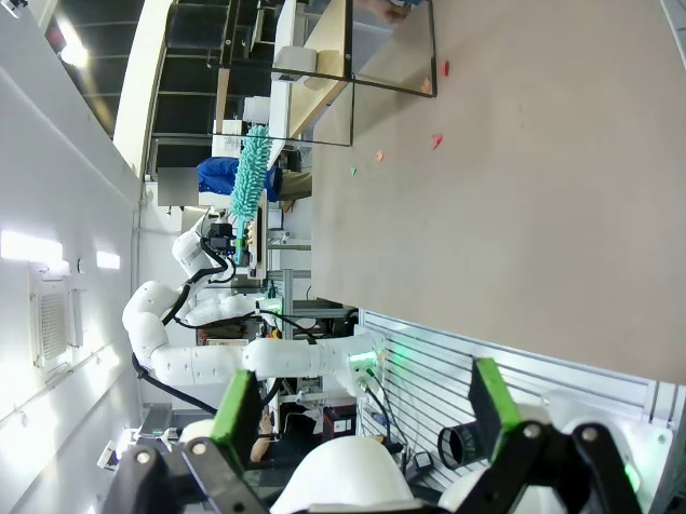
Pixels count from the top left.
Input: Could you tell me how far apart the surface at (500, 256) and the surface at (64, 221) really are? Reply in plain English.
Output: Straight-line distance, the surface at (500, 256) to the surface at (64, 221): 3.5 m.
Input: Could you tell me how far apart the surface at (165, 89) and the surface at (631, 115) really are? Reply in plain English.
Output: Straight-line distance, the surface at (165, 89) to the surface at (631, 115): 6.3 m.
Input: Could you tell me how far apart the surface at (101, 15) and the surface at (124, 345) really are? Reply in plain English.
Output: Straight-line distance, the surface at (101, 15) to the surface at (124, 345): 5.0 m.
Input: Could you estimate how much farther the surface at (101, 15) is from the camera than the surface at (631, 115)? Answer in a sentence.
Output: The distance from the camera to the surface at (101, 15) exceeds that to the surface at (631, 115) by 4.1 m.
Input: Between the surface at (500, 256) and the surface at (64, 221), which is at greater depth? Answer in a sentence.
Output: Between the surface at (500, 256) and the surface at (64, 221), the one lying at greater depth is the surface at (64, 221).
